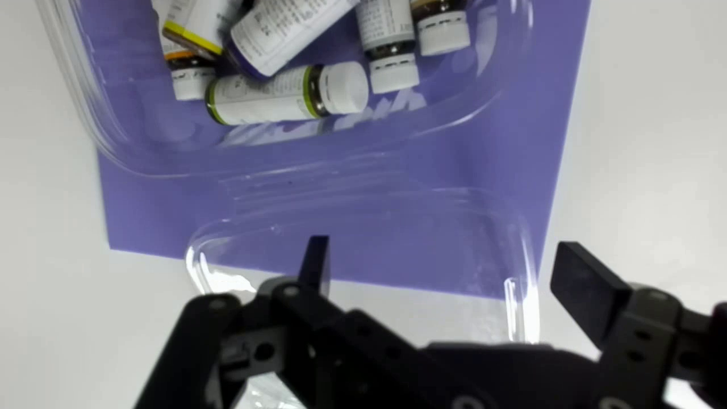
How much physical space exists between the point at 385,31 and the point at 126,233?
0.212 metres

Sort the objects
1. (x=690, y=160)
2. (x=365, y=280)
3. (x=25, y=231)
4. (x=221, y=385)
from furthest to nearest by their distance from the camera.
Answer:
(x=25, y=231) → (x=365, y=280) → (x=690, y=160) → (x=221, y=385)

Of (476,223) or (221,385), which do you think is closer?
(221,385)

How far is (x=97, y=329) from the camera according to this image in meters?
0.308

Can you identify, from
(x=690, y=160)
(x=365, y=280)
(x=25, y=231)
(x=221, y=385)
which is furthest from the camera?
(x=25, y=231)

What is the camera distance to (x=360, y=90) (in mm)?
191

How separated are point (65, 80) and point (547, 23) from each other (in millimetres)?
271

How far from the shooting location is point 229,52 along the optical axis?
17.5cm

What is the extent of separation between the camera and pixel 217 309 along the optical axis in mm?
105

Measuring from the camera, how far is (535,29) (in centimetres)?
18.8

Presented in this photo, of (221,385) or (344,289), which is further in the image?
(344,289)

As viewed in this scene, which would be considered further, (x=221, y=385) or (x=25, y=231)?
(x=25, y=231)

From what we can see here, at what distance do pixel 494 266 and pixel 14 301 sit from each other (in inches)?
13.89

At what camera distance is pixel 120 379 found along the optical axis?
1.041 feet

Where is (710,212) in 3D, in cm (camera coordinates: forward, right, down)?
(19.4, 16.0, 0.3)

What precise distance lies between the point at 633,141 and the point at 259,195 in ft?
0.636

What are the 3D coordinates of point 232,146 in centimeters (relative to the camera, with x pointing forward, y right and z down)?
(23.9, -7.7, -3.4)

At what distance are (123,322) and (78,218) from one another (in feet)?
0.261

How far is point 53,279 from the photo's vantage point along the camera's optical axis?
0.303 meters

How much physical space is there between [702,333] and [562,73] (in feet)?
0.405

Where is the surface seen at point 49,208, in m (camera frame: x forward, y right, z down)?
(0.284, -0.215, 0.001)

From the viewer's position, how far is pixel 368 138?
0.219 m

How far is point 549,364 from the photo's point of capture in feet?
0.299
